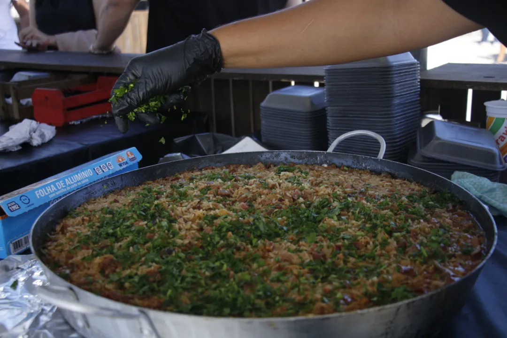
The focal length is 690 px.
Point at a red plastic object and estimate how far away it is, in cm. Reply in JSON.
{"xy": [73, 103], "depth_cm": 194.0}
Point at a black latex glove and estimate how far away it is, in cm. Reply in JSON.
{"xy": [165, 75], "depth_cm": 121.5}
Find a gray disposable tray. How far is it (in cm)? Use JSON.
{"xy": [296, 99], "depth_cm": 159.2}
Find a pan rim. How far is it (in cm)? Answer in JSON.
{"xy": [267, 320], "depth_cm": 83.3}
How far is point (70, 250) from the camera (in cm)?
105.9
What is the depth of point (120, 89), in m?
1.214
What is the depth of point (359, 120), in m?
1.506
